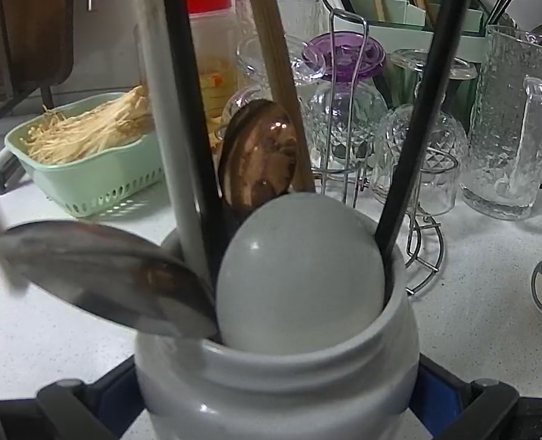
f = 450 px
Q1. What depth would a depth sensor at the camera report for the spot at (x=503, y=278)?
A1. ~26.0 cm.

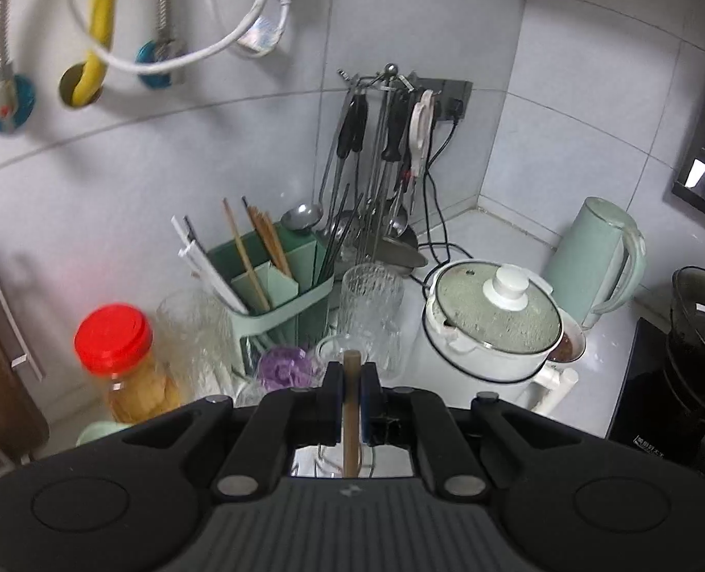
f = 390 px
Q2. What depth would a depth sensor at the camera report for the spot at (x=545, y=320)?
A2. ~41.3 cm.

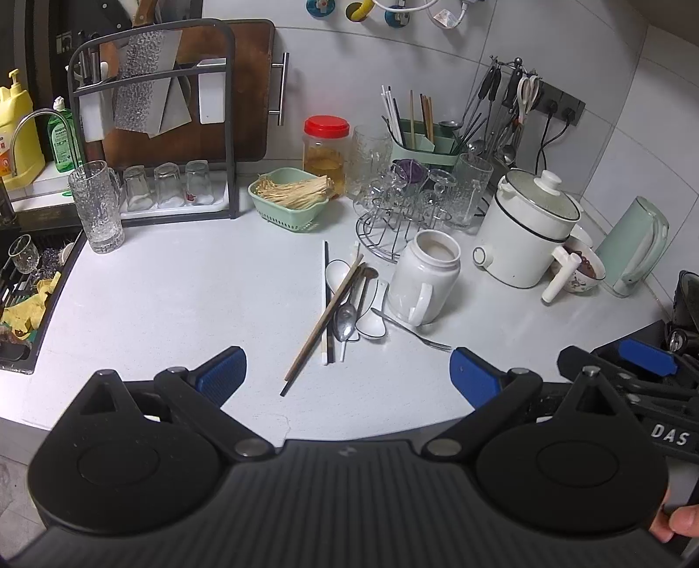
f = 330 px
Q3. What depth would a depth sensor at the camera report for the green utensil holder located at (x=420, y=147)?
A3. ~67.0 cm.

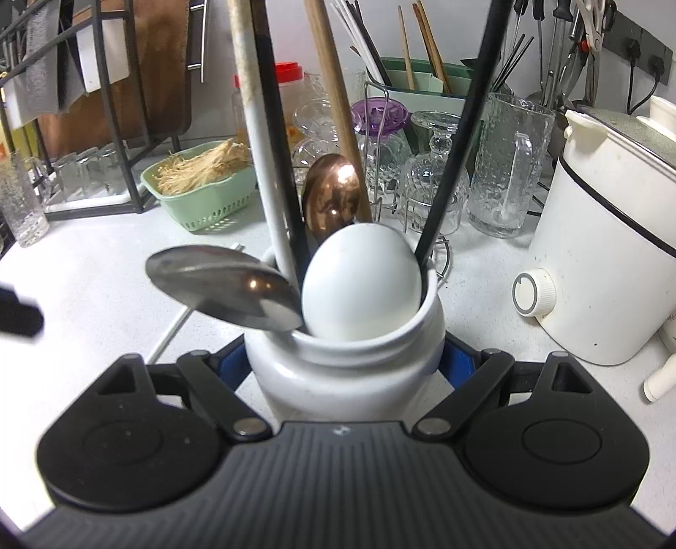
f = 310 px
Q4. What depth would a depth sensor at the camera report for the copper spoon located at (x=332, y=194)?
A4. ~9.1 cm.

